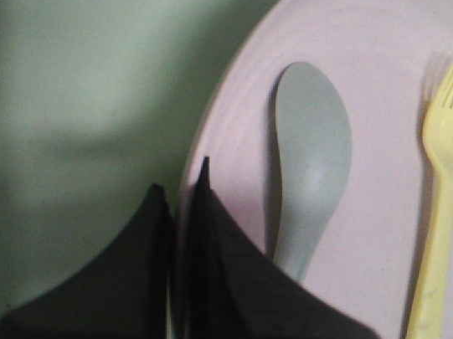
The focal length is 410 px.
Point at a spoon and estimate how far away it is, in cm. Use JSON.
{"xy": [311, 114], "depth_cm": 17.3}
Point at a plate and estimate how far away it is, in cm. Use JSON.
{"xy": [368, 19], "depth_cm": 18.5}
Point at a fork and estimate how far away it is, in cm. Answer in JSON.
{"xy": [424, 329], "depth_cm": 20.7}
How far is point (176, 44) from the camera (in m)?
0.166
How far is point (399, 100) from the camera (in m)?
0.203
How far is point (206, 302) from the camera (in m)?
0.083
